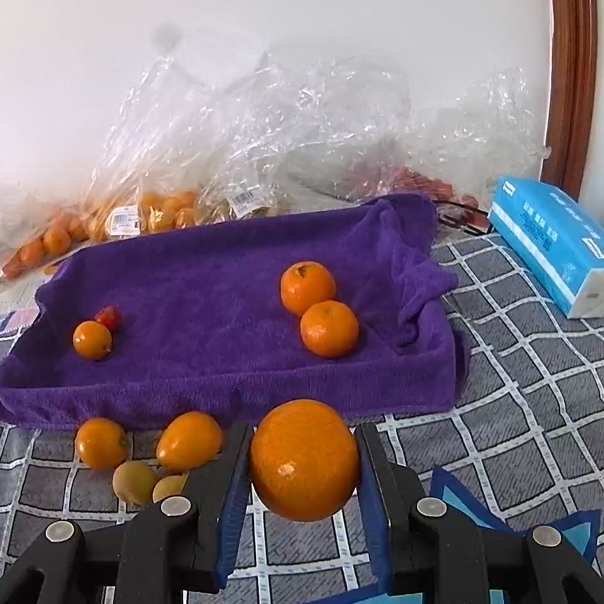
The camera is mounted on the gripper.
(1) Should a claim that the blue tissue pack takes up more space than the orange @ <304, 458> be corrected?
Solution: no
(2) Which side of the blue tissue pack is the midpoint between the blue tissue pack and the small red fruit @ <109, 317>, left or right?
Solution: left
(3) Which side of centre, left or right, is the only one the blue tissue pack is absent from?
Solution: left
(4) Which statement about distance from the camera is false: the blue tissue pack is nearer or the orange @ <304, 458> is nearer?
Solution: the blue tissue pack is nearer
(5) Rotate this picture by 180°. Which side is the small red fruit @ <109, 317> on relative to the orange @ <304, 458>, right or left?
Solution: right
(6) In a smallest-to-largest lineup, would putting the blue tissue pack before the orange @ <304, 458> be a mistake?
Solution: yes
